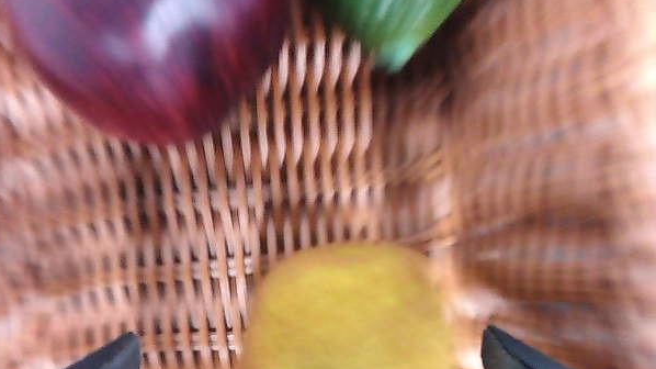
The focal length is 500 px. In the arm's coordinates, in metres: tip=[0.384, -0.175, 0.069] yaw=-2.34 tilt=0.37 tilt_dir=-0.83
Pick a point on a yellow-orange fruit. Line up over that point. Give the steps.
Yellow-orange fruit: pixel (349, 367)
Spot straight below the gripper: (317, 343)
Error right in the image ≈ 0.006 m
Error up in the image ≈ -0.002 m
Image right, in the arm's axes = (cos(yaw), sin(yaw)) = (cos(-2.34), sin(-2.34)) = (-0.696, -0.718)
Image up, in the arm's axes = (-sin(yaw), cos(yaw)) = (0.718, -0.696)
Move = error right * image right + error up * image up = 0.006 * (-0.696, -0.718) + (-0.002) * (0.718, -0.696) = (-0.006, -0.003) m
Target = tip + move = (0.384, -0.175) + (-0.006, -0.003) = (0.378, -0.178) m
Distance to move = sqrt((-0.006)^2 + (-0.003)^2) = 0.007 m
Lined up to begin with (within 0.02 m)? 0.007 < 0.02, so yes
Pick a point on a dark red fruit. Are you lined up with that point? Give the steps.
Dark red fruit: pixel (142, 42)
Spot straight below the gripper: (317, 343)
Error right in the image ≈ -0.034 m
Error up in the image ≈ 0.065 m
Image right, in the arm's axes = (cos(yaw), sin(yaw)) = (cos(-2.34), sin(-2.34)) = (-0.696, -0.718)
Image up, in the arm's axes = (-sin(yaw), cos(yaw)) = (0.718, -0.696)
Move = error right * image right + error up * image up = -0.034 * (-0.696, -0.718) + 0.065 * (0.718, -0.696) = (0.070, -0.021) m
Target = tip + move = (0.384, -0.175) + (0.070, -0.021) = (0.454, -0.196) m
Distance to move = sqrt(0.070^2 + (-0.021)^2) = 0.073 m
Lined up (within 0.02 m)? 0.073 >= 0.02, so no
